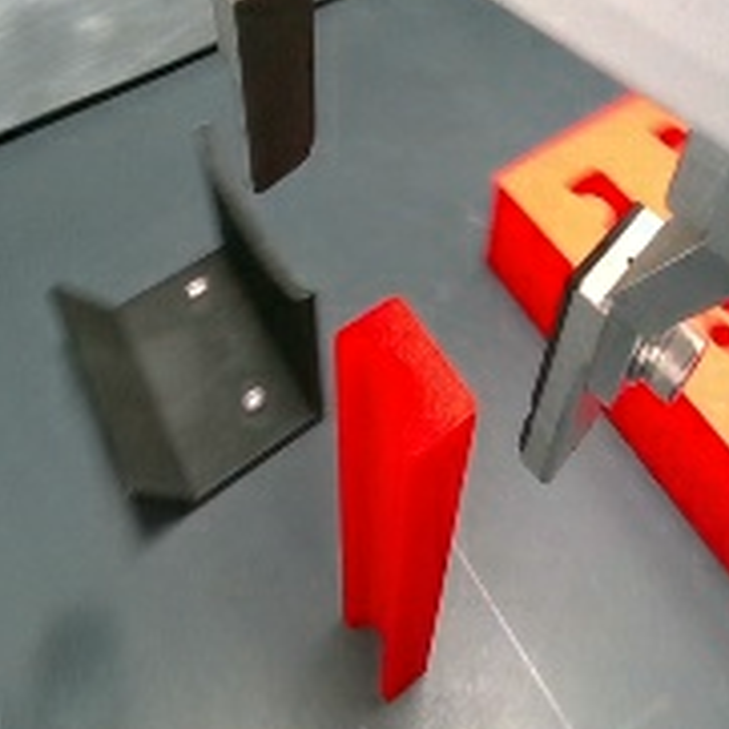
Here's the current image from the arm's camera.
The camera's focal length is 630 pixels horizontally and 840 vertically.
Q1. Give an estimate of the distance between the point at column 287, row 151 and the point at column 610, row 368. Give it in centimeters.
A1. around 8.1 cm

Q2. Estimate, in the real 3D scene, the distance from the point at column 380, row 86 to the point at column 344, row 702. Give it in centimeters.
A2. around 35.9 cm

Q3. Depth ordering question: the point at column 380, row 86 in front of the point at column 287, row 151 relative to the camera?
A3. no

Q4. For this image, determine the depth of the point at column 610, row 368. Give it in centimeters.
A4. around 11.2 cm

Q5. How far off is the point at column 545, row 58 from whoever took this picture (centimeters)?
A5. around 52.4 cm

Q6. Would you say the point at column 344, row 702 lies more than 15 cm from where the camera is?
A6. yes

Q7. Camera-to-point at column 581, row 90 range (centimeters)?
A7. around 50.2 cm

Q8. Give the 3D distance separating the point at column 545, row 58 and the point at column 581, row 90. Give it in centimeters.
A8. around 4.1 cm

